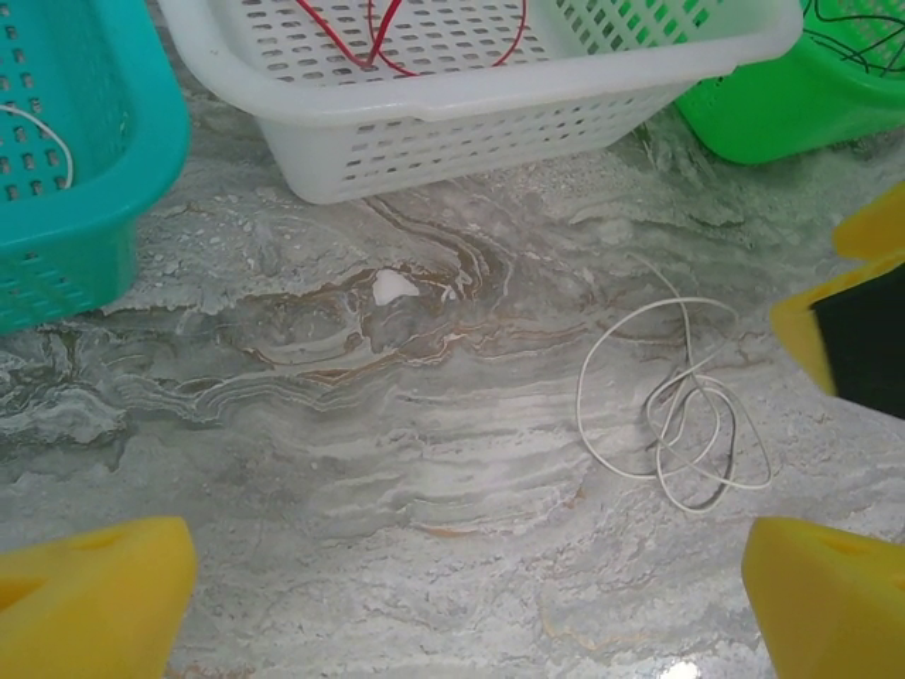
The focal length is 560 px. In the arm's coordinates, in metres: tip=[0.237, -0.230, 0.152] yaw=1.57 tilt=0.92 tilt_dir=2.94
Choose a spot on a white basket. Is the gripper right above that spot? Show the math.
White basket: at (598, 64)
Going straight down, the gripper lands at: (376, 580)
Offset right in the image: about 0.056 m
Offset up in the image: about 0.165 m
Image right, in the arm's axes = (cos(yaw), sin(yaw)) = (cos(1.57), sin(1.57)) = (0.001, 1.000)
Image up, in the arm's axes = (-sin(yaw), cos(yaw)) = (-1.000, 0.001)
Move = offset right * image right + offset up * image up = 0.056 * (0.001, 1.000) + 0.165 * (-1.000, 0.001) = (-0.165, 0.056) m
New position = tip + move = (0.237, -0.230) + (-0.165, 0.056) = (0.072, -0.174) m
Distance to move = sqrt((-0.165)^2 + 0.056^2) = 0.174 m
Lined up (within 0.02 m)? 0.174 >= 0.02, so no
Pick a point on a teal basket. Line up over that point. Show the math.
Teal basket: at (108, 92)
Going straight down, the gripper lands at: (376, 580)
Offset right in the image: about -0.103 m
Offset up in the image: about 0.136 m
Image right, in the arm's axes = (cos(yaw), sin(yaw)) = (cos(1.57), sin(1.57)) = (0.001, 1.000)
Image up, in the arm's axes = (-sin(yaw), cos(yaw)) = (-1.000, 0.001)
Move = offset right * image right + offset up * image up = -0.103 * (0.001, 1.000) + 0.136 * (-1.000, 0.001) = (-0.136, -0.103) m
New position = tip + move = (0.237, -0.230) + (-0.136, -0.103) = (0.101, -0.333) m
Distance to move = sqrt((-0.136)^2 + (-0.103)^2) = 0.171 m
Lined up already (within 0.02 m)? 0.171 >= 0.02, so no
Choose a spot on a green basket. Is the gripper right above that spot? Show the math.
Green basket: at (809, 99)
Going straight down, the gripper lands at: (376, 580)
Offset right in the image: about 0.192 m
Offset up in the image: about 0.219 m
Image right, in the arm's axes = (cos(yaw), sin(yaw)) = (cos(1.57), sin(1.57)) = (0.001, 1.000)
Image up, in the arm's axes = (-sin(yaw), cos(yaw)) = (-1.000, 0.001)
Move = offset right * image right + offset up * image up = 0.192 * (0.001, 1.000) + 0.219 * (-1.000, 0.001) = (-0.219, 0.192) m
New position = tip + move = (0.237, -0.230) + (-0.219, 0.192) = (0.018, -0.038) m
Distance to move = sqrt((-0.219)^2 + 0.192^2) = 0.291 m
Lined up (within 0.02 m)? 0.291 >= 0.02, so no
